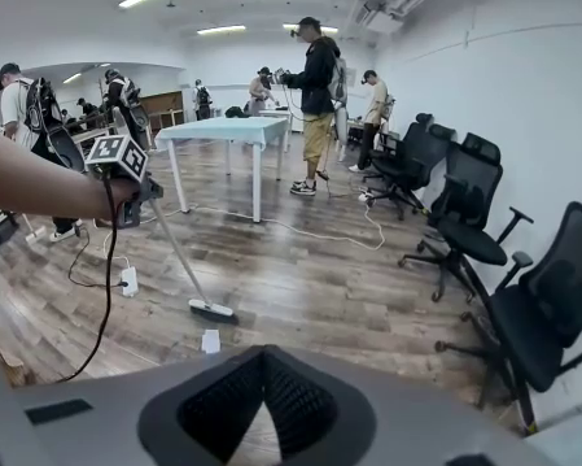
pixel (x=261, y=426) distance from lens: 54.7 cm
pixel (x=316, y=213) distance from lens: 189.2 cm
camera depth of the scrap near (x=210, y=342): 78.2 cm
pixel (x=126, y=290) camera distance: 89.2 cm
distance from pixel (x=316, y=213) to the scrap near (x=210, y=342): 144.8 cm
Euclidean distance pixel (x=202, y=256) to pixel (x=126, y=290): 53.6 cm
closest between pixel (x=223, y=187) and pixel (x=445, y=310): pixel (x=445, y=310)
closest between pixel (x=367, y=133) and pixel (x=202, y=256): pixel (x=202, y=256)
